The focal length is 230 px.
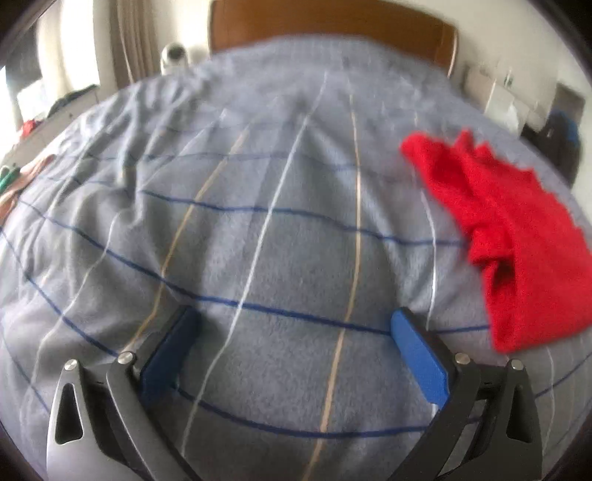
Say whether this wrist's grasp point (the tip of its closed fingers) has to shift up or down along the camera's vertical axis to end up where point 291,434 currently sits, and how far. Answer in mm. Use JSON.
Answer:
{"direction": "down", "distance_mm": 28}

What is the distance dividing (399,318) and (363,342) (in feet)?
0.058

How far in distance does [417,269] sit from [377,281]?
2.5cm

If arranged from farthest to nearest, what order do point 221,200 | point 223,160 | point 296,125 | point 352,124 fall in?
point 352,124, point 296,125, point 223,160, point 221,200

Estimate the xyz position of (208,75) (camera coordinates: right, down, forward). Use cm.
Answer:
(-25.0, -49.2, 49.3)

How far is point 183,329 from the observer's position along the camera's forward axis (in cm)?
7.5

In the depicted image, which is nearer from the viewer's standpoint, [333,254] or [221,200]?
[333,254]

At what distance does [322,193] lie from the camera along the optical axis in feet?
0.440

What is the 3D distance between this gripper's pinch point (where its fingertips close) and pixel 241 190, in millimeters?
75

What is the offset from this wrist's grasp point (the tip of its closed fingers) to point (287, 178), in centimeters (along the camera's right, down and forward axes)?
(-0.4, -7.7, 1.1)

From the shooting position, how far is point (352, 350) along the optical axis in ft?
0.249

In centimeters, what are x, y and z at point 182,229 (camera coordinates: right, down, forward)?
(-5.9, -0.8, 11.0)

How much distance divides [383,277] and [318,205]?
5.4cm

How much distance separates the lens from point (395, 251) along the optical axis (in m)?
0.108

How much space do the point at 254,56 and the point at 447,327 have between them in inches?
52.66

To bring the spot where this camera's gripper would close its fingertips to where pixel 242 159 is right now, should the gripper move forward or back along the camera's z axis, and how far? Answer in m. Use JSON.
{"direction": "forward", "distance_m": 0.026}

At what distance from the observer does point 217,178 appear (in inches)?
5.59

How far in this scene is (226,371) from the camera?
2.70 inches

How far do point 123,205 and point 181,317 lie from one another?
107 millimetres

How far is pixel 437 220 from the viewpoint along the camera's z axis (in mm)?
127

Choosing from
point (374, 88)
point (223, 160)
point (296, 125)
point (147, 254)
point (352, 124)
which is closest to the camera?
point (147, 254)

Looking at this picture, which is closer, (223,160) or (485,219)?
(485,219)

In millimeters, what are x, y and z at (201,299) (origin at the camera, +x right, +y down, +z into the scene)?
(-38, 22, 85)

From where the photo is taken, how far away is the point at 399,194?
141mm

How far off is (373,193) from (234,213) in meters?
0.086

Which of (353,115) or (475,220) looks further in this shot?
(353,115)

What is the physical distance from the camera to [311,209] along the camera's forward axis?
0.124m
